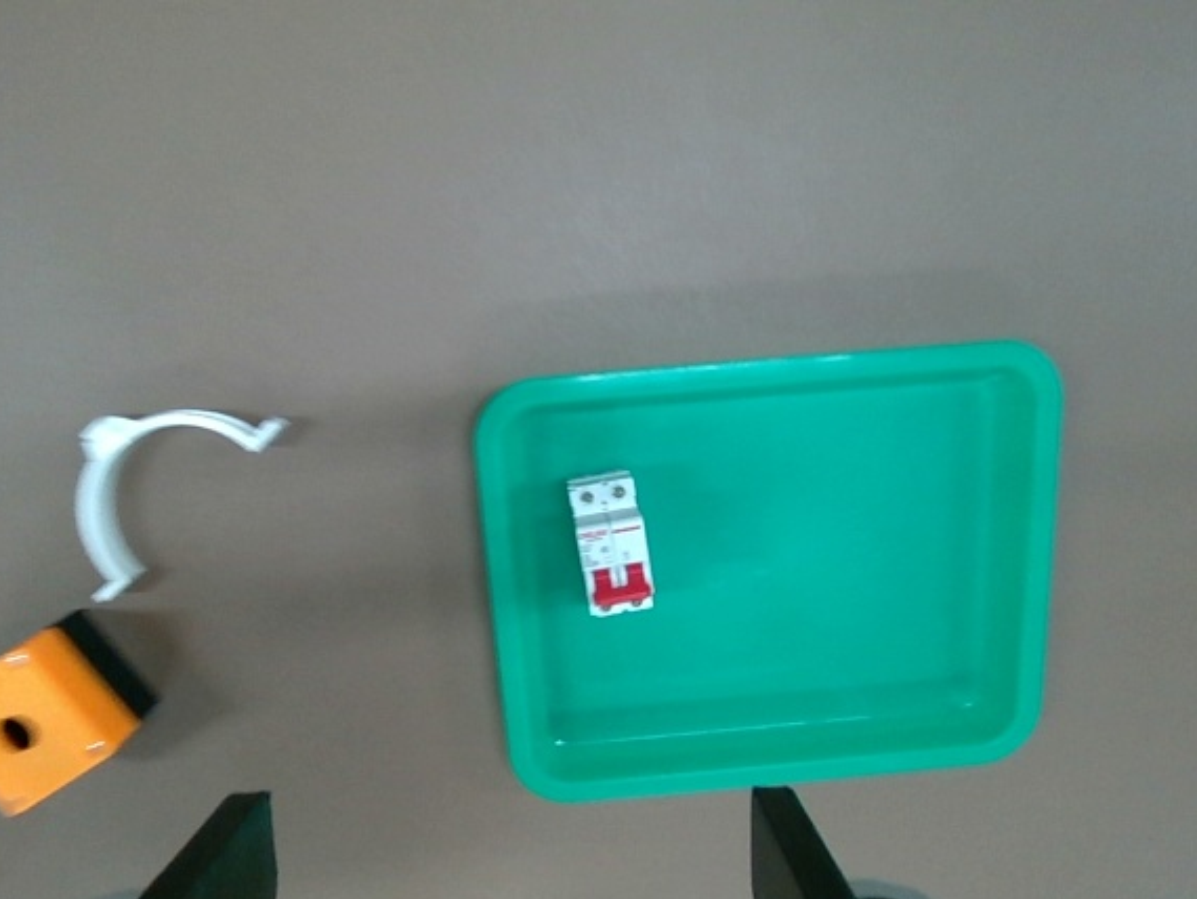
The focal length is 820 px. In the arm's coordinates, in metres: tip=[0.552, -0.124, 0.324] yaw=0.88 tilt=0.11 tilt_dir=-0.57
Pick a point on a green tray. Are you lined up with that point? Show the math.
Green tray: pixel (773, 370)
Spot straight below the gripper: (533, 482)
Offset right in the picture: about 0.135 m
Offset up in the picture: about 0.066 m
Picture right, in the arm's axes = (cos(yaw), sin(yaw)) = (cos(0.88), sin(0.88)) = (0.637, 0.771)
Picture up, in the arm's axes = (-sin(yaw), cos(yaw)) = (-0.771, 0.637)
Move = offset right * picture right + offset up * picture up = 0.135 * (0.637, 0.771) + 0.066 * (-0.771, 0.637) = (0.035, 0.146) m
New position = tip + move = (0.552, -0.124) + (0.035, 0.146) = (0.587, 0.022) m
Distance to move = sqrt(0.035^2 + 0.146^2) = 0.150 m
Lined up (within 0.02 m)? 0.150 >= 0.02, so no
